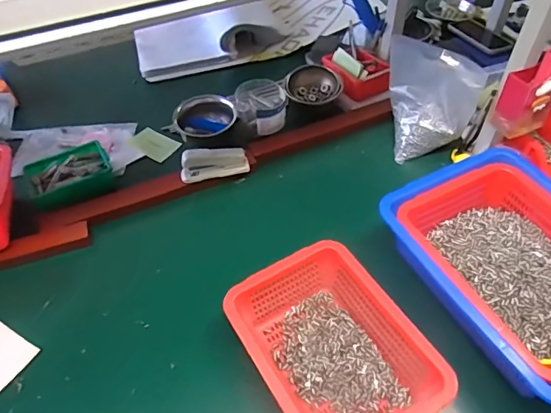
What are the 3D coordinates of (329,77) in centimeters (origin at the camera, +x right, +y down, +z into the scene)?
(11.5, -27.6, 97.1)

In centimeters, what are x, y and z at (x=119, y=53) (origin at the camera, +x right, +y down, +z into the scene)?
(-38.3, -37.4, 111.3)

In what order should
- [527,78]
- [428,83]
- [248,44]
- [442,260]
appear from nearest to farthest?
[442,260] < [527,78] < [428,83] < [248,44]

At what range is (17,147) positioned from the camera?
97.9 cm

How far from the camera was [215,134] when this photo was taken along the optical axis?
90.0 cm

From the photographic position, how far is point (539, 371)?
53.6 centimetres

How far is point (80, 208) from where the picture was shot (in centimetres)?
84.7

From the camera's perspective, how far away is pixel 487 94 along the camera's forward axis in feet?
2.706

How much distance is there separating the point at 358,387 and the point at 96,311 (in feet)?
1.379

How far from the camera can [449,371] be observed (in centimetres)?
53.8

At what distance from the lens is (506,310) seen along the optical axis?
0.628 m

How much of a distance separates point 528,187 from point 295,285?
1.343ft

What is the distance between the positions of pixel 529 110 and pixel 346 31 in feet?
1.757

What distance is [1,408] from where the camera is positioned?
0.638 m

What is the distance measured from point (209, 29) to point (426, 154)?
63.9cm

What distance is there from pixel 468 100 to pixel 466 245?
0.958 ft

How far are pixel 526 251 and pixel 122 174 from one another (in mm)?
725

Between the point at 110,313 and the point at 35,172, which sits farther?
the point at 35,172

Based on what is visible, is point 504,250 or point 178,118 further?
point 178,118

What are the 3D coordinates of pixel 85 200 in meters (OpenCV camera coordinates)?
(-0.365, -0.012, 0.872)

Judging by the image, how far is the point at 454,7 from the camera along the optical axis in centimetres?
120.0

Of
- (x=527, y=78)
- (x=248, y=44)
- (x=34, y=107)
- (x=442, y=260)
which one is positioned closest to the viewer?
(x=442, y=260)
